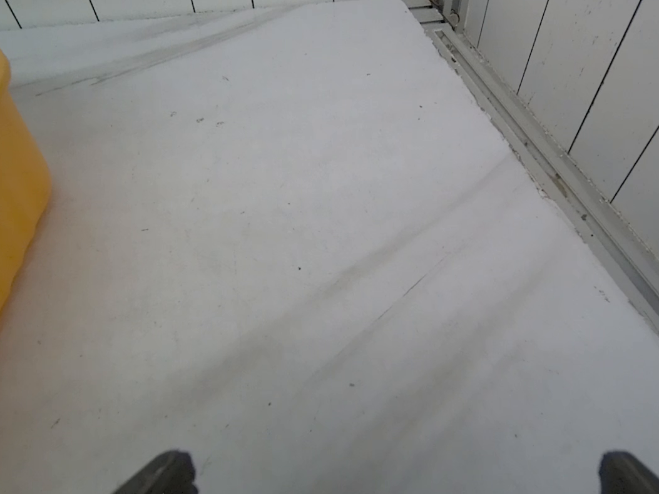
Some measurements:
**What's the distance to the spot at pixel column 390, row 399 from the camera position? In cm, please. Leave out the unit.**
17.1

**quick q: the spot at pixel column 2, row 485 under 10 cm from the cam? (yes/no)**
No

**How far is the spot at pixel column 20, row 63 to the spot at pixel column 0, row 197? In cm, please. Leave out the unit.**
19.2

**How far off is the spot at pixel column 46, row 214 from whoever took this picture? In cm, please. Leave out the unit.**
23.7

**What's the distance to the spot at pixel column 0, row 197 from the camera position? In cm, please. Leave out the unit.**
19.3

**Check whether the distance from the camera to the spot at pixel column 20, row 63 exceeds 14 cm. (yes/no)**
Yes

